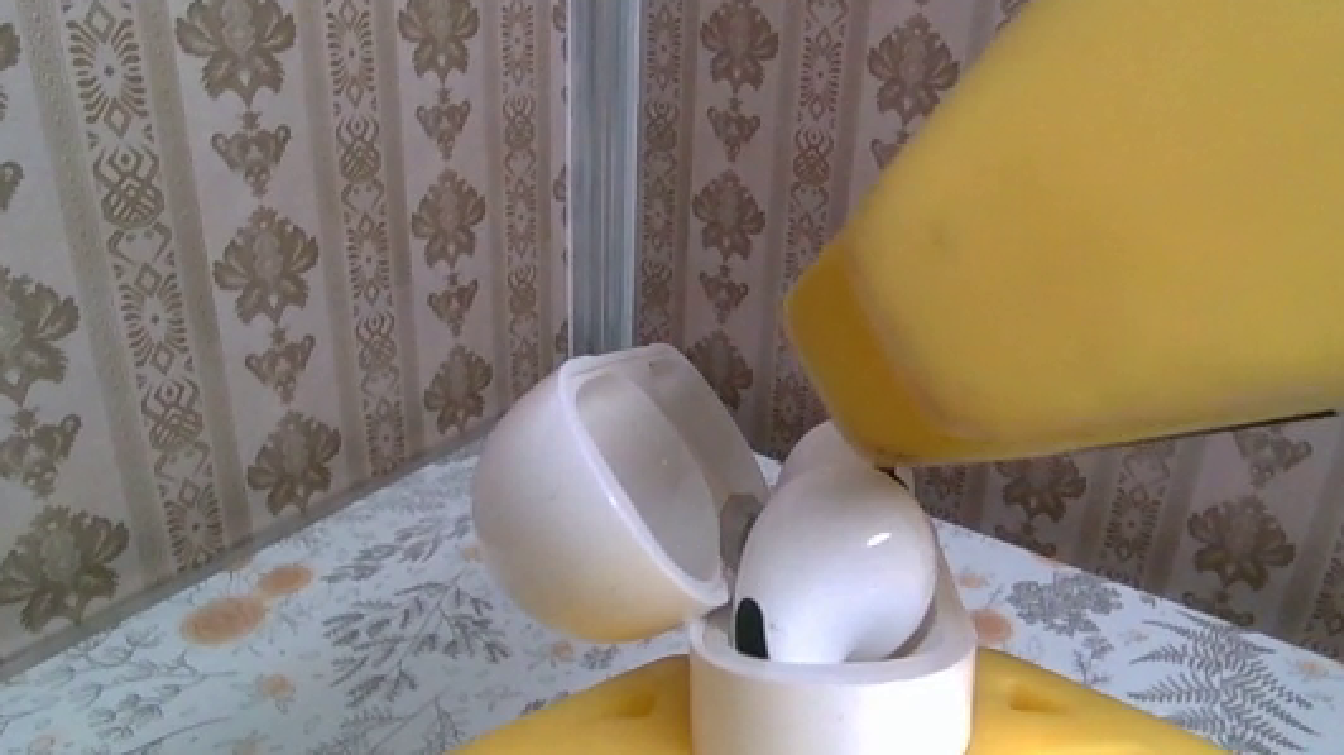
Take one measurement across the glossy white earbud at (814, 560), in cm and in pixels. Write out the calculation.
Actual size ≈ 1.5 cm
Endpoints: (741, 560), (936, 560)
Size in pixels = 936 - 741 = 195 px
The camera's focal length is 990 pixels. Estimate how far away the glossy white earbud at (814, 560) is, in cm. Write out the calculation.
Depth = focal length * actual size / size in pixels = 990 * 1.5 / 195 = 7.6 cm
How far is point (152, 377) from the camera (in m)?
0.550
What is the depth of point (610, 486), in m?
0.064
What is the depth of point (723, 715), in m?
0.068
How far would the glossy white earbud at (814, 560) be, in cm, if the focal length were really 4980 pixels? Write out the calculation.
Depth = focal length * actual size / size in pixels = 4980 * 1.5 / 195 = 38.3 cm
